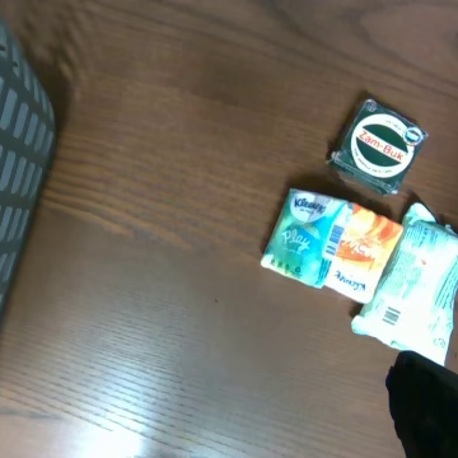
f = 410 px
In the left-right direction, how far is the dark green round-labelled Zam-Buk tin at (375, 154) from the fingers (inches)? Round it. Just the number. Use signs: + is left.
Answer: -7
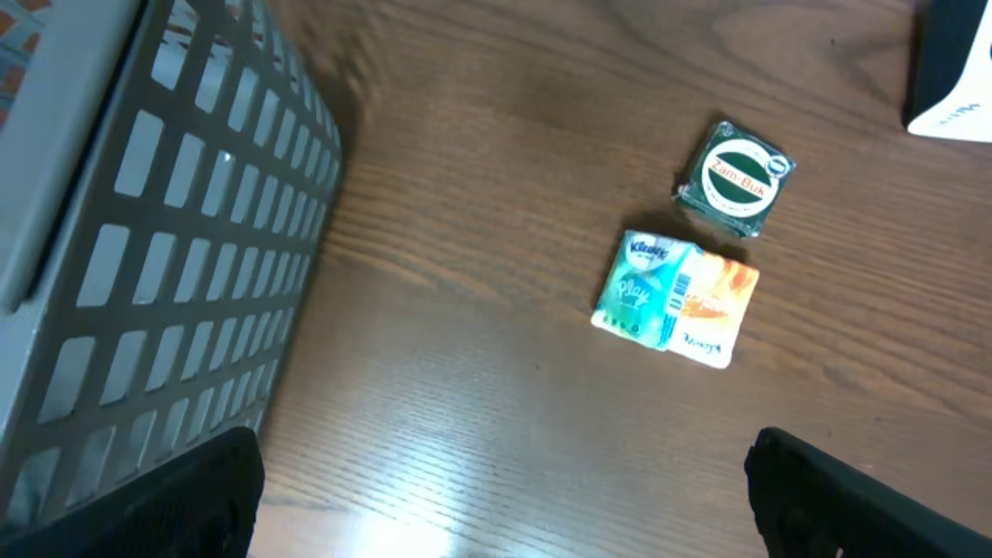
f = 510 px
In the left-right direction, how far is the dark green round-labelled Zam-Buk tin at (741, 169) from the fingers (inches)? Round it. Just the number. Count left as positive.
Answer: -7
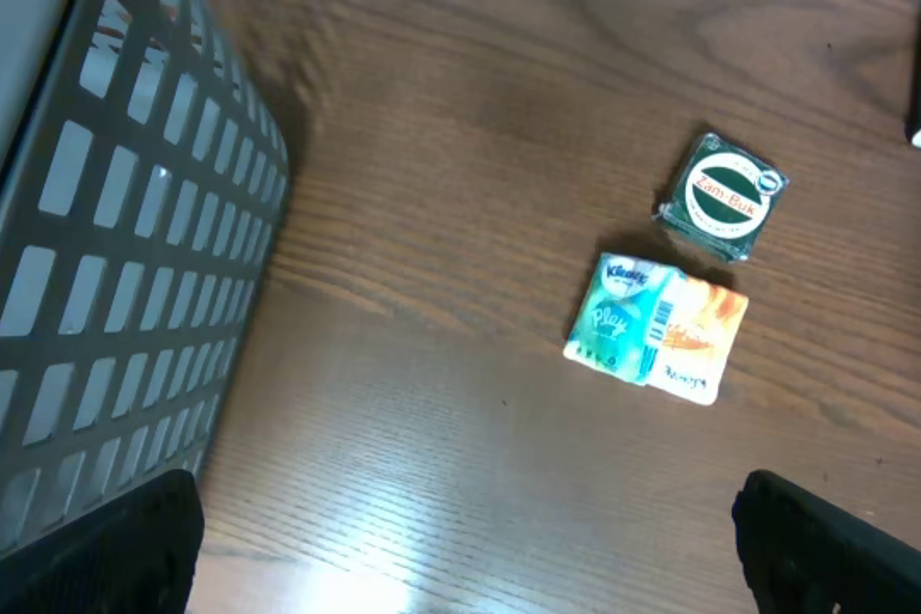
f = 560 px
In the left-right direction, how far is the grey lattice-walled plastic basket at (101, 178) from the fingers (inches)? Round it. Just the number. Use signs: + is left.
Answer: +4
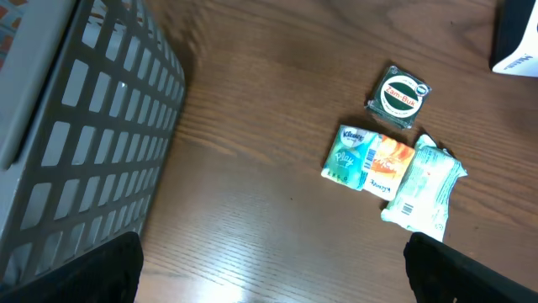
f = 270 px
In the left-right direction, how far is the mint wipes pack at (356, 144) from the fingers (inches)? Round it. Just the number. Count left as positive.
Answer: -4
